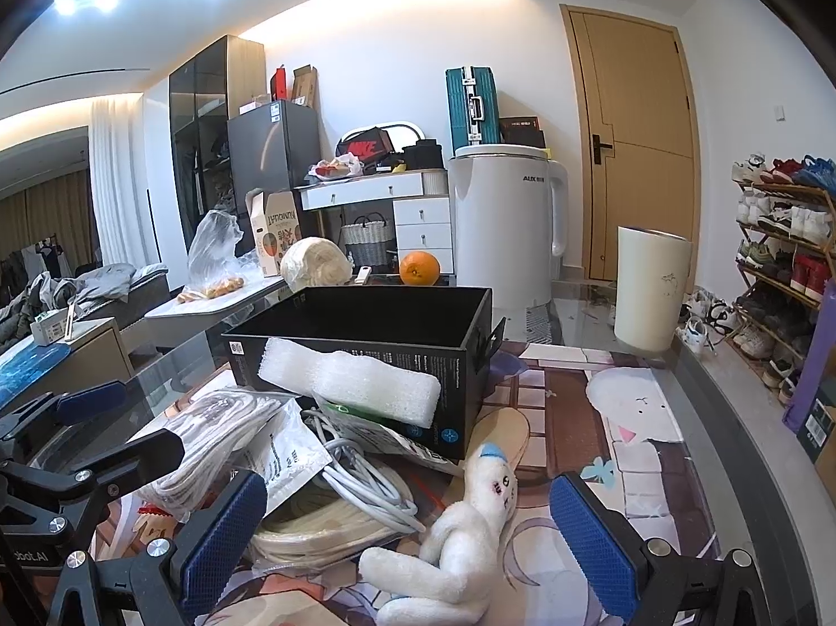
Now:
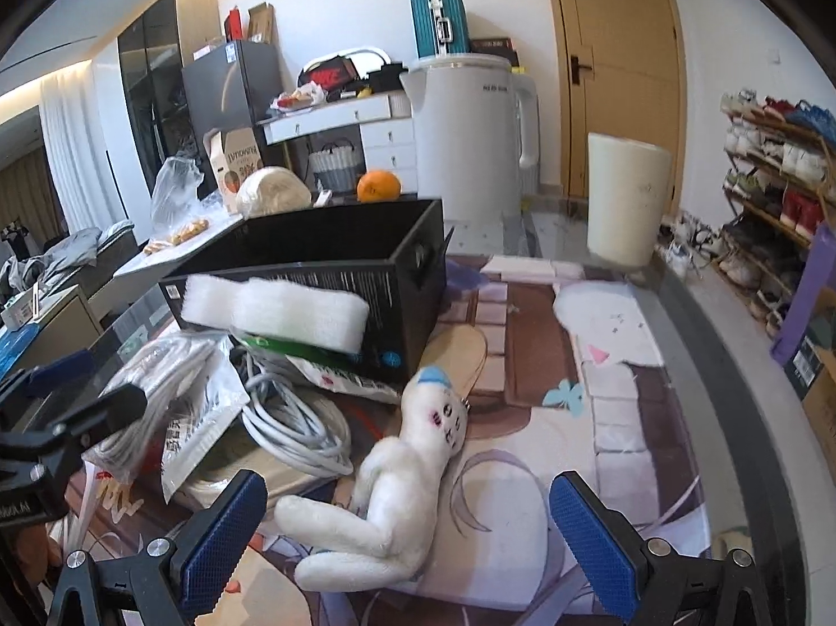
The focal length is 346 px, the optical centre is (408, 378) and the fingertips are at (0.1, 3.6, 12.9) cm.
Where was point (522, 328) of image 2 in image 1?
[559, 411]
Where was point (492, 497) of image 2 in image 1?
[539, 557]
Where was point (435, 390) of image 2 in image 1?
[496, 464]
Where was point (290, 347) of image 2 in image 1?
[369, 417]
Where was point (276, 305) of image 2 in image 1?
[362, 378]
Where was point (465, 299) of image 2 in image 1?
[508, 384]
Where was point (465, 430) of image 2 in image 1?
[516, 500]
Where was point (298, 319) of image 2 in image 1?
[383, 393]
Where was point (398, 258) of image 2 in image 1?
[466, 345]
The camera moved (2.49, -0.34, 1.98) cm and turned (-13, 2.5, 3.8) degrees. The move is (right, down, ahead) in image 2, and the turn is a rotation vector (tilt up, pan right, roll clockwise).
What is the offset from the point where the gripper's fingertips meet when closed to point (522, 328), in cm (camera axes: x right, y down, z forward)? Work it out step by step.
Match in image 1: (559, 411)
Lens distortion: too large to triangulate
Estimated depth ≈ 22.2 cm
Right of the camera ≈ 7.6 cm
Down from the camera ≈ -3.4 cm
From the fingertips = (right, down, depth) - fingertips = (7.6, -3.4, 22.2) - (0.1, 3.6, 12.9) = (7.5, -7.0, 9.3) cm
Would the fingertips close on that exact spot? no
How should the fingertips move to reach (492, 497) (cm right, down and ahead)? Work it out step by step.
Match in image 1: (539, 557)
Lens distortion: too large to triangulate
Estimated depth ≈ 13.8 cm
Right of the camera ≈ 3.5 cm
Down from the camera ≈ 5.1 cm
From the fingertips = (right, down, depth) - fingertips = (3.5, 5.1, 13.8) - (0.1, 3.6, 12.9) = (3.4, 1.5, 0.9) cm
Would the fingertips close on that exact spot? maybe
